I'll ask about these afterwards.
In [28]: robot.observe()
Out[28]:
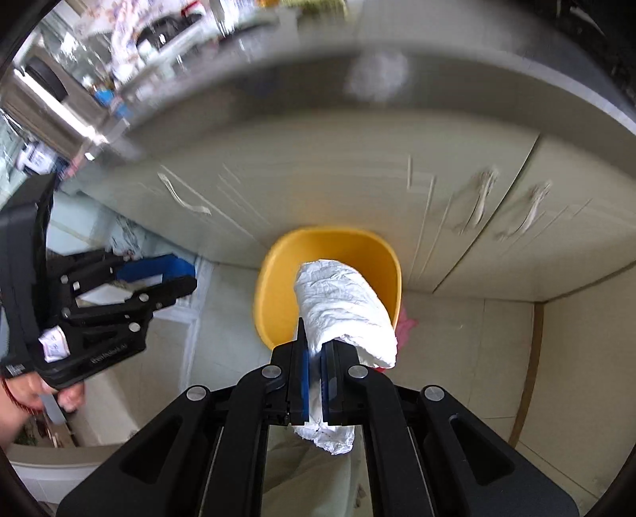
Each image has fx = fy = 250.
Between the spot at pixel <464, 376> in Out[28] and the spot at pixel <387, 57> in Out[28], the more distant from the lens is the spot at pixel <464, 376> in Out[28].
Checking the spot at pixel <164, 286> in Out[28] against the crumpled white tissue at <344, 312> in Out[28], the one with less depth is the crumpled white tissue at <344, 312> in Out[28].
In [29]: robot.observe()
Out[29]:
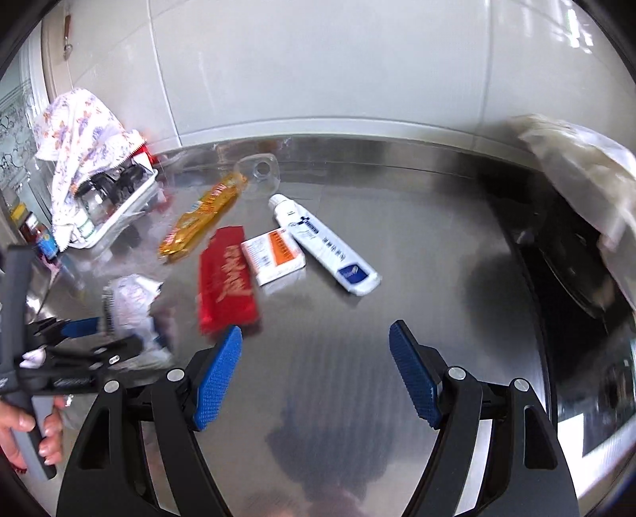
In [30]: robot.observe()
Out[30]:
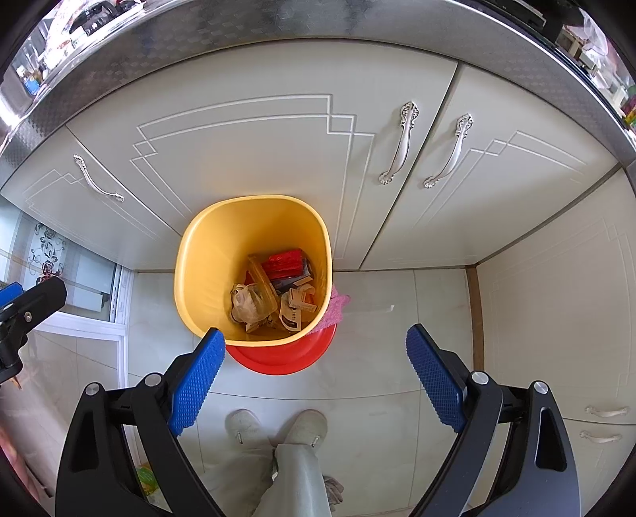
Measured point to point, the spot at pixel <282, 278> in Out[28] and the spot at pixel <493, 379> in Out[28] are 769 mm apart.
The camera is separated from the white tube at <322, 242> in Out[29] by 261 mm.
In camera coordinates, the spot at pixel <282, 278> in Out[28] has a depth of 434 mm.
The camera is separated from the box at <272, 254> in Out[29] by 237 mm.
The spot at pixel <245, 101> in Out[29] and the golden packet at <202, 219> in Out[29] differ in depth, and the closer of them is the golden packet at <202, 219> in Out[29].
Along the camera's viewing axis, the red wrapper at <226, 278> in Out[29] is 226 mm out.
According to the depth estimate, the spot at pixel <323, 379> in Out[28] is 81 mm from the camera.
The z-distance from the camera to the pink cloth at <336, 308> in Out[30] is 528 mm.
